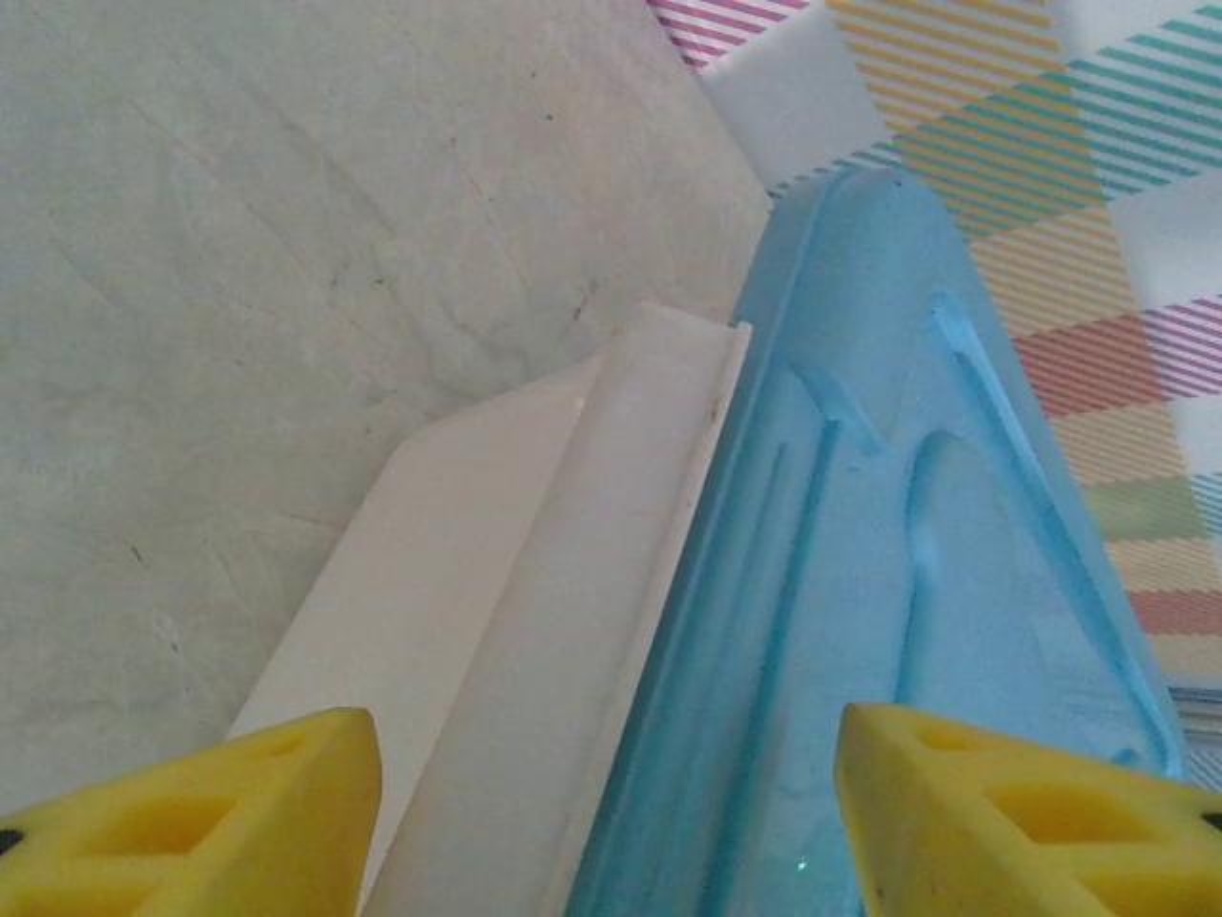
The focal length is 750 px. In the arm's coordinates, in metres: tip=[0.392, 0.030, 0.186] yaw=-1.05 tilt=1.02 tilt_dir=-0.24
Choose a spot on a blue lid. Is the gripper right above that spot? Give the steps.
Blue lid: at (892, 545)
Where the gripper would land: (606, 744)
Gap right in the image ≈ 0.051 m
Gap up in the image ≈ 0.026 m
Image right, in the arm's axes = (cos(yaw), sin(yaw)) = (cos(-1.05), sin(-1.05)) = (0.498, -0.867)
Image up, in the arm's axes = (-sin(yaw), cos(yaw)) = (0.867, 0.498)
Move = gap right × image right + gap up × image up = 0.051 × (0.498, -0.867) + 0.026 × (0.867, 0.498) = (0.048, -0.031) m
New position = tip + move = (0.392, 0.030) + (0.048, -0.031) = (0.440, -0.001) m
Distance to move = √(0.048² + (-0.031)²) = 0.057 m
Lined up (within 0.02 m)? 0.057 ≥ 0.02, so no
